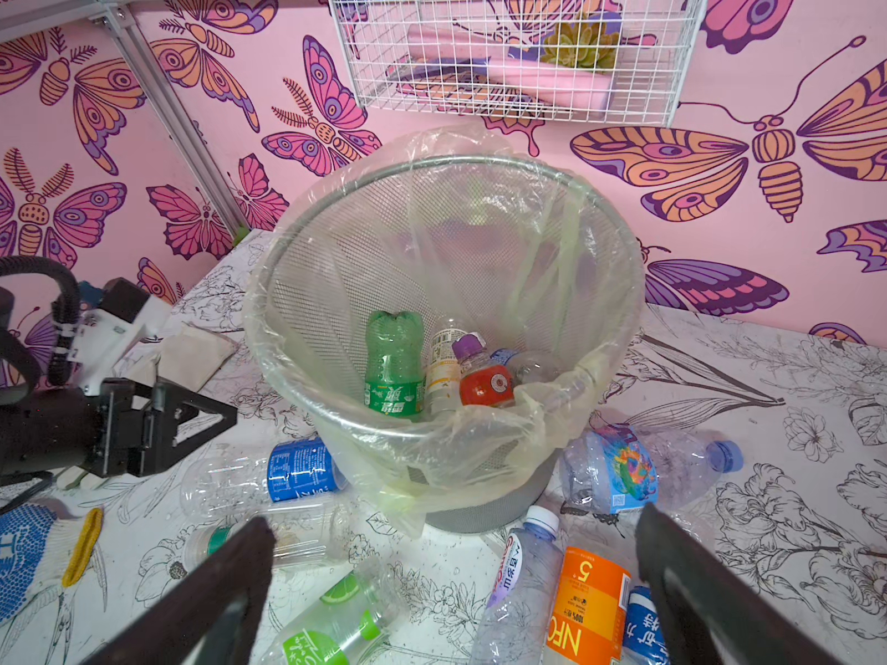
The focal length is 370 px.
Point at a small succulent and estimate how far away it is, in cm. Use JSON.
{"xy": [566, 51], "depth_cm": 29.9}
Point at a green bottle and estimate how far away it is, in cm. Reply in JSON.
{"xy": [392, 331], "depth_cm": 37.8}
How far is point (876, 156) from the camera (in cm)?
37.9
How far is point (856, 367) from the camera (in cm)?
48.7
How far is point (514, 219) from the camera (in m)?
0.359
